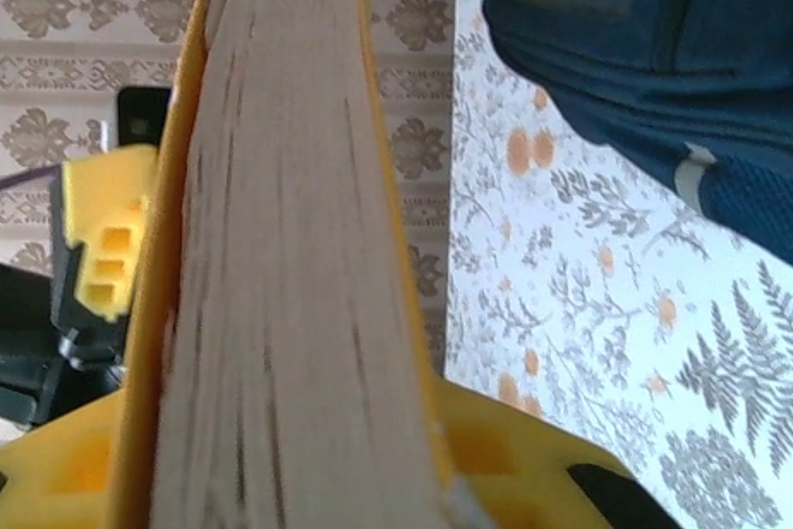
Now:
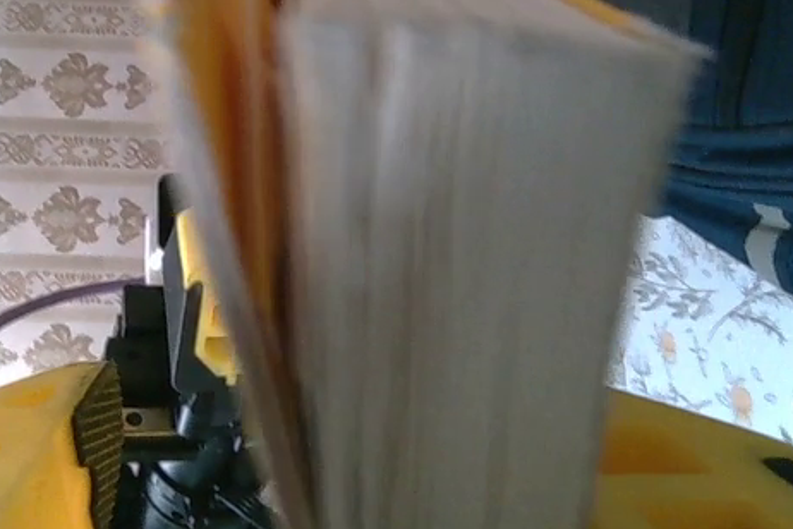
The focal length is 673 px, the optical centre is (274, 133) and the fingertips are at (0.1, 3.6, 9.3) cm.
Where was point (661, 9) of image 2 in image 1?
out of view
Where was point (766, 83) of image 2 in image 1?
[699, 32]
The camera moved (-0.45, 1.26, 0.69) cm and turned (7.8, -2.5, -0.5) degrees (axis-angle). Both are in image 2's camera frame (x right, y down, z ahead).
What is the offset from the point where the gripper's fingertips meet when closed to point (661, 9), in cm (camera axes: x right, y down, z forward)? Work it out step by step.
Match in image 1: out of view, so can't triangulate
Depth ≈ 25.1 cm
Right of the camera ≈ 14.6 cm
Down from the camera ≈ -4.7 cm
Offset = (right, down, depth) - fingertips = (14.6, -4.7, 25.1) - (0.1, 3.6, 9.3) = (14.5, -8.3, 15.8) cm
Between the fingers? no
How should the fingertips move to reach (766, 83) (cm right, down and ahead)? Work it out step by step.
Match in image 1: (699, 32)
Lens distortion: small
With the camera's turn undone = (699, 32) rotated by (-7.8, 2.5, 0.5) degrees = (737, 127)
Disparity in y = 127 - 83 = 44 px
Pixels from centre = 127 - 133 = -6 px
Depth = (focal length · move down - pixels from centre · move ahead) / disparity = (673 · 1.26 - (-6) · 0.69) / 44 = (847.98 - (-4.14)) / 44 = 852.12 / 44 = 19.4 cm
Right of the camera ≈ 14.4 cm
Down from the camera ≈ -1.5 cm
Offset = (right, down, depth) - fingertips = (14.4, -1.5, 19.4) - (0.1, 3.6, 9.3) = (14.3, -5.1, 10.1) cm
Between the fingers? no
